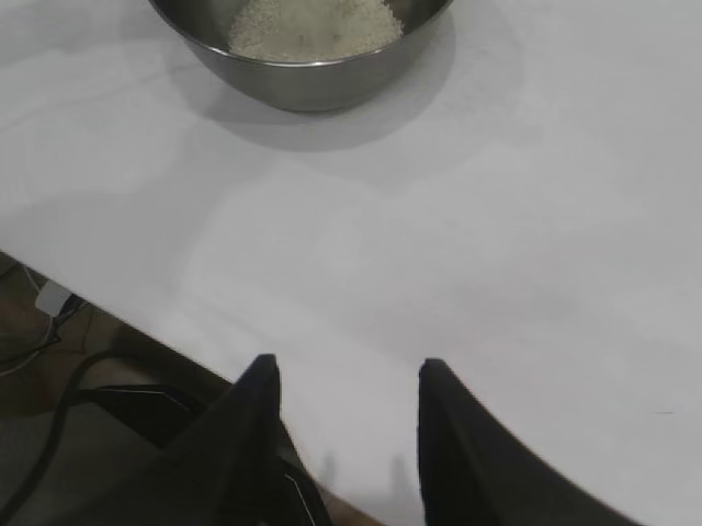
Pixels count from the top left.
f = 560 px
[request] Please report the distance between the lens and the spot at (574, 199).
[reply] 31.1 cm.
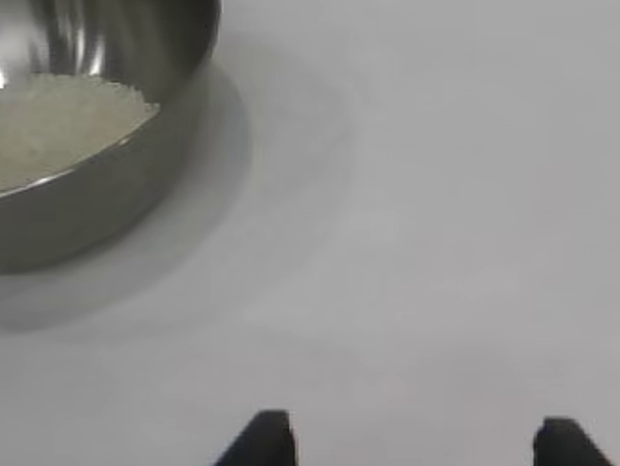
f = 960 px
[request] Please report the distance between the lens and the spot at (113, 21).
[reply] 42.2 cm.
